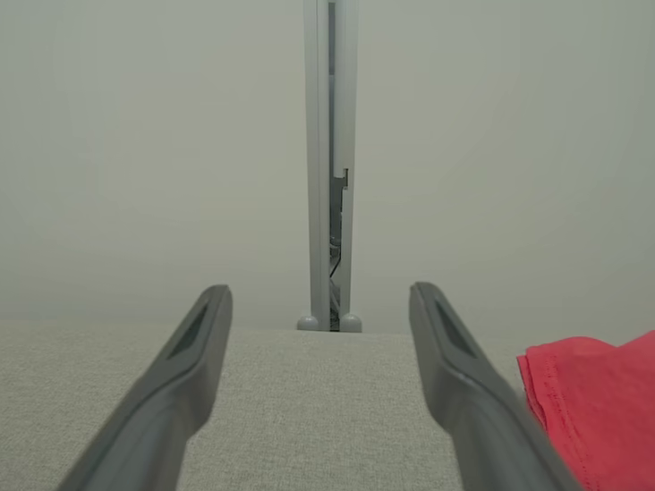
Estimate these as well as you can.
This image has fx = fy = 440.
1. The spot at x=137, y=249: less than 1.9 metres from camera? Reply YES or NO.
YES
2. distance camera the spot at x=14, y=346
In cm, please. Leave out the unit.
45
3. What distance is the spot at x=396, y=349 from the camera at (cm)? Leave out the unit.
46
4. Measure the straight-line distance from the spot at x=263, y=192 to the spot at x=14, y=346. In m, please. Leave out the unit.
0.40
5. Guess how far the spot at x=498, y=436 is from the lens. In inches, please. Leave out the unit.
3
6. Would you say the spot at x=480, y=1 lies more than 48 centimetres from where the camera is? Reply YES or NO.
YES
